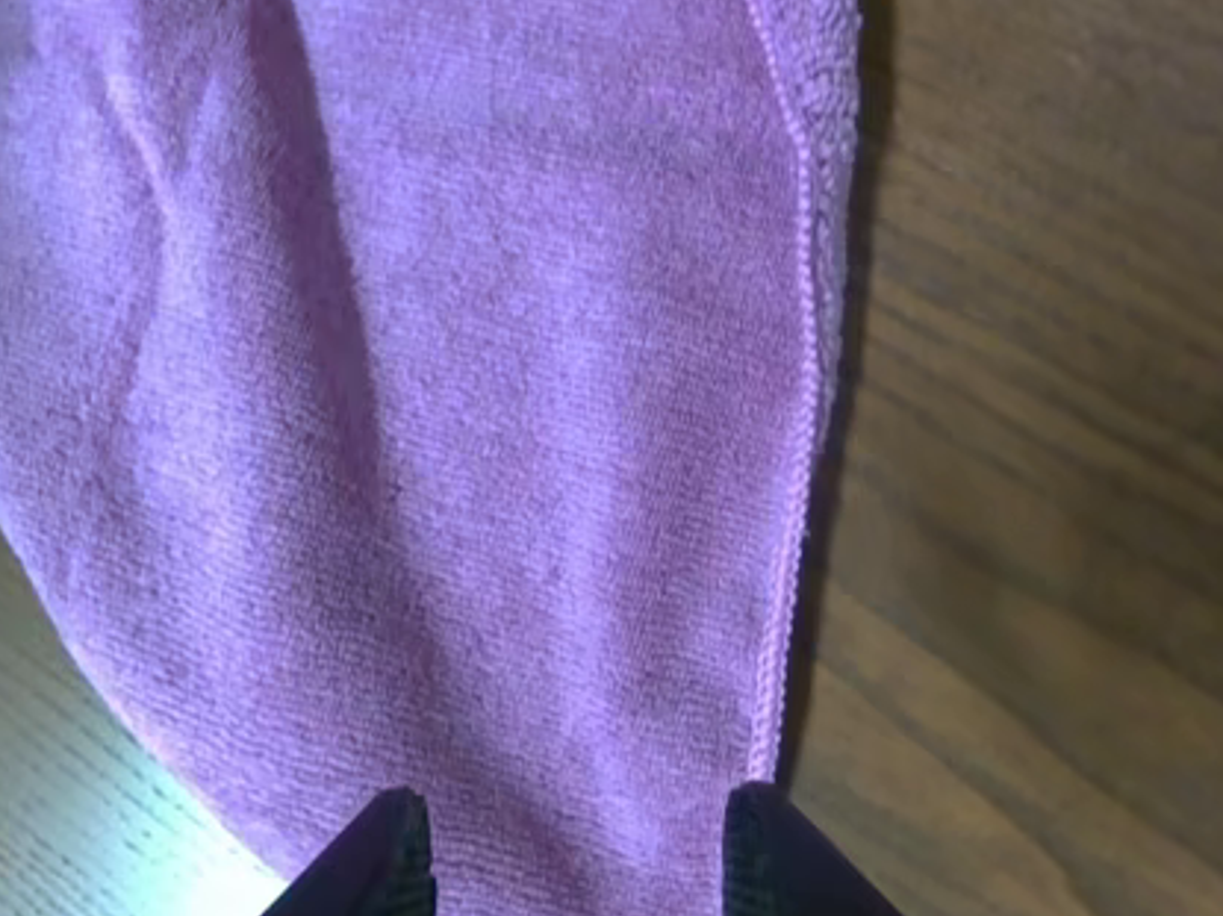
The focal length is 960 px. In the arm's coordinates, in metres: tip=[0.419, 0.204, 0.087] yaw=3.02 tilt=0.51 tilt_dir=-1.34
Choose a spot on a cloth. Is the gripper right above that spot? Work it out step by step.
Cloth: pixel (343, 266)
Going straight down, the gripper lands at: (657, 715)
Offset right in the image: about -0.065 m
Offset up in the image: about 0.091 m
Image right, in the arm's axes = (cos(yaw), sin(yaw)) = (cos(3.02), sin(3.02)) = (-0.993, 0.121)
Image up, in the arm's axes = (-sin(yaw), cos(yaw)) = (-0.121, -0.993)
Move = offset right * image right + offset up * image up = -0.065 * (-0.993, 0.121) + 0.091 * (-0.121, -0.993) = (0.054, -0.098) m
Goal = tip + move = (0.419, 0.204) + (0.054, -0.098) = (0.473, 0.106) m
Length of the move = sqrt(0.054^2 + (-0.098)^2) = 0.112 m
Lined up (within 0.02 m)? 0.112 >= 0.02, so no
